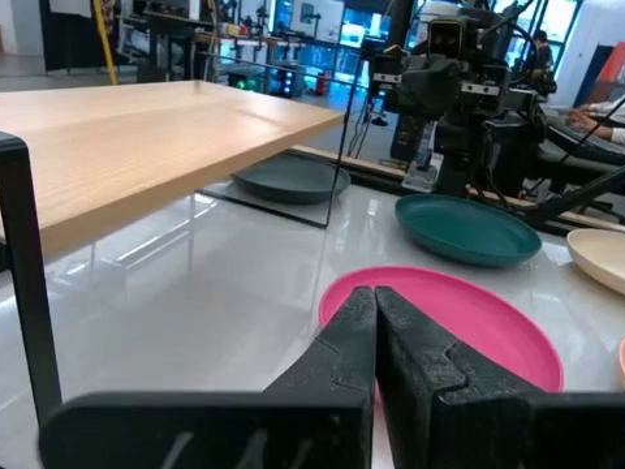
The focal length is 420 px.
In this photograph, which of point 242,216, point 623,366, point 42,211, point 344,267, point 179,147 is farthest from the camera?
point 242,216

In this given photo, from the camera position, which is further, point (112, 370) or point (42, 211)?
point (112, 370)

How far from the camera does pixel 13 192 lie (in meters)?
0.138

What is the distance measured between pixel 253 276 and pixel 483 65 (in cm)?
37.6

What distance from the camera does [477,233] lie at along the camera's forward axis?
0.581 m

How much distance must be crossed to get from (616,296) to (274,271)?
41.9 centimetres

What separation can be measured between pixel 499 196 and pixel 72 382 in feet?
2.214

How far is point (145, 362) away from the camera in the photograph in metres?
0.308

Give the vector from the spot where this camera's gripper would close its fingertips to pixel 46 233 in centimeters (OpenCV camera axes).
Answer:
(-11.5, -2.0, 5.3)

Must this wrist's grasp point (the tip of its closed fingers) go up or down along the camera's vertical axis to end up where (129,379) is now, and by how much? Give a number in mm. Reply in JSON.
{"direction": "down", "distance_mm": 79}

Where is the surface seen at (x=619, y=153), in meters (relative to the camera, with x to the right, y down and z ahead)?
(0.715, -0.190, 0.942)

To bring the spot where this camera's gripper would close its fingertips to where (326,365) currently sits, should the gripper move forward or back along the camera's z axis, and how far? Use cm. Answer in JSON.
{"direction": "back", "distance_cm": 4.3}

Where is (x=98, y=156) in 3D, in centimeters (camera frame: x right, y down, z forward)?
(-12.0, -4.3, 24.2)

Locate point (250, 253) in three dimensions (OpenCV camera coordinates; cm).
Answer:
(-6.8, 2.1, 47.1)

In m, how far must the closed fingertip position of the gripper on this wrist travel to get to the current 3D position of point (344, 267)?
0.361

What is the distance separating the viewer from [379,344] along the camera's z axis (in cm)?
8.4

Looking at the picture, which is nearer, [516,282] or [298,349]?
[298,349]

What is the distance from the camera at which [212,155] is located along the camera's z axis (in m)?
0.268

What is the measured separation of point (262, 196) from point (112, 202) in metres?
0.420

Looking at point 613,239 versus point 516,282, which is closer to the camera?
point 516,282

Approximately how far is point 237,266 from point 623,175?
582 mm

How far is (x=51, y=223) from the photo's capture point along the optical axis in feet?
0.540

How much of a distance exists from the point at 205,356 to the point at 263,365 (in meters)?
0.045

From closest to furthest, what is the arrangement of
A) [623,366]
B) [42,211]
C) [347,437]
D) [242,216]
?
[347,437] → [42,211] → [623,366] → [242,216]

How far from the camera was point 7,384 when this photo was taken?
0.276m

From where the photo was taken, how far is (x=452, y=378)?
6.0 cm

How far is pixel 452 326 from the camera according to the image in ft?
1.249
